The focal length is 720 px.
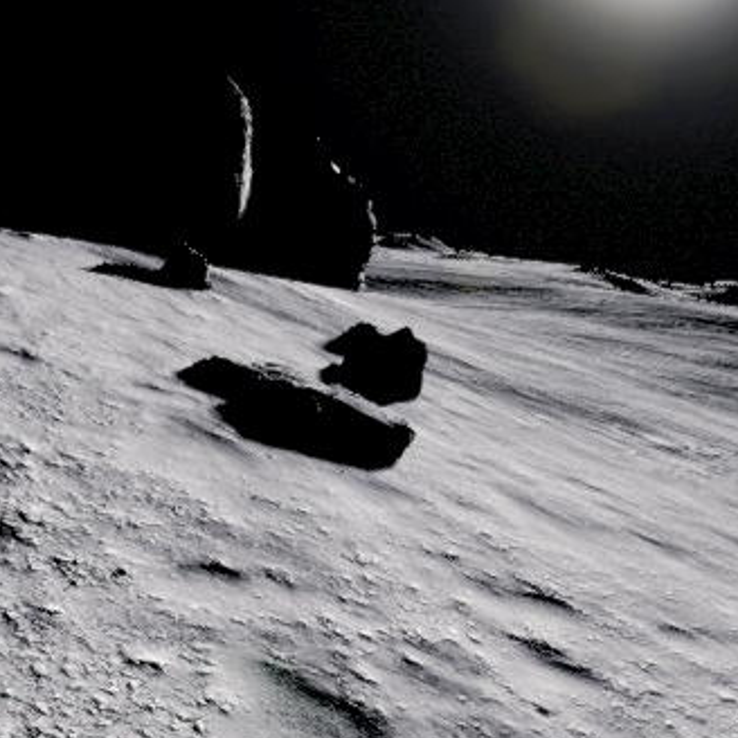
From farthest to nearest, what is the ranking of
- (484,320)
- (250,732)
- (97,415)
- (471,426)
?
(484,320), (471,426), (97,415), (250,732)

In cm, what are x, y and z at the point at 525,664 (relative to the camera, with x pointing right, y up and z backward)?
(104, -193, -463)

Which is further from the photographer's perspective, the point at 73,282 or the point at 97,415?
the point at 73,282

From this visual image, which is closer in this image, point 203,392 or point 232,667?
point 232,667

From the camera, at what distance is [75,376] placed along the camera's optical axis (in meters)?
7.76

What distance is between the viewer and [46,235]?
19.0 metres

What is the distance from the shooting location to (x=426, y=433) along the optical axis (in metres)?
11.3

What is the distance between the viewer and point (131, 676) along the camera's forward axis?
3.34m

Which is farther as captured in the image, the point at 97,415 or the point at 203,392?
the point at 203,392

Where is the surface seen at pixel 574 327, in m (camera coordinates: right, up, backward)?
(15.53, 3.08, -52.74)

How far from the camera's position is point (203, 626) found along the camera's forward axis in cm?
391

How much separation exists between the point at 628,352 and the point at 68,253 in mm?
33866

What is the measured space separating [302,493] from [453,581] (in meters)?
1.62

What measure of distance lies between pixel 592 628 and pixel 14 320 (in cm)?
770

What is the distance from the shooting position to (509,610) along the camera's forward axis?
5.41m

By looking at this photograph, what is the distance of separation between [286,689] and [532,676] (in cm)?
176

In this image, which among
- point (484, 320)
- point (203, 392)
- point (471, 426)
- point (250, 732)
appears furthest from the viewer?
point (484, 320)

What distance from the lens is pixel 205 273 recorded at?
18.3 metres

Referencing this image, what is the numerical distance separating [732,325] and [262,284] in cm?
5122

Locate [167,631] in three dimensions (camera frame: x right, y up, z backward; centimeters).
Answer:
(-101, -134, -377)

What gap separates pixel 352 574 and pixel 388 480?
9.07 ft

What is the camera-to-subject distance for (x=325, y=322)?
22.0 m

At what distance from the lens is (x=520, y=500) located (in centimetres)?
906
